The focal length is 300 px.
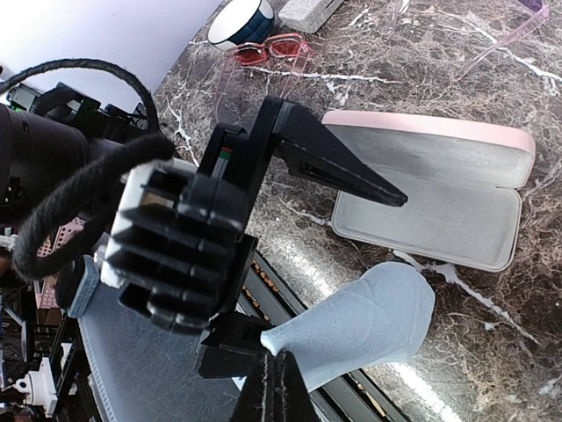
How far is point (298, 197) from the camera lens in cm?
32.3

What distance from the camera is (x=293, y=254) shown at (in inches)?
12.08

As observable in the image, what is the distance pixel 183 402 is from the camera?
337 millimetres

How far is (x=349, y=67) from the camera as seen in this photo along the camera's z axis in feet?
1.065

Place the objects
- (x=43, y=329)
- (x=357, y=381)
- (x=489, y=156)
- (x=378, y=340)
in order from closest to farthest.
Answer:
(x=378, y=340) → (x=489, y=156) → (x=357, y=381) → (x=43, y=329)

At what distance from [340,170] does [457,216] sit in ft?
0.481

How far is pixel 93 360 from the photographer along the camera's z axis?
516 millimetres

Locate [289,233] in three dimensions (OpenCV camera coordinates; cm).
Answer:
(1.7, 2.3, 31.7)

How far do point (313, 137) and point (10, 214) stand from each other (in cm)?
13.8

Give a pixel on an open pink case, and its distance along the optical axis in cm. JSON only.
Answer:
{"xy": [430, 197], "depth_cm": 23.6}

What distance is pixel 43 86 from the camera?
51.3cm

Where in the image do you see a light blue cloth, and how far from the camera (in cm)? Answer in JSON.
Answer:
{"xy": [359, 322], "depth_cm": 12.1}

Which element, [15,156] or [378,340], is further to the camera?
[378,340]

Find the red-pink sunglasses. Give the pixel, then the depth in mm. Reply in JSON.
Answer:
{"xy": [268, 47], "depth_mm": 384}

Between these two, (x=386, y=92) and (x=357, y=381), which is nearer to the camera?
(x=357, y=381)

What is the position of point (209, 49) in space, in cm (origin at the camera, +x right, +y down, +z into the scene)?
(-12.9, -32.7, 54.0)

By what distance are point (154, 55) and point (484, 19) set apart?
67.0cm

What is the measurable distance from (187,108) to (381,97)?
361 mm

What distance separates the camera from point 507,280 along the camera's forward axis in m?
0.182

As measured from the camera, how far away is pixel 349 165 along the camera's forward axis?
5.43 inches
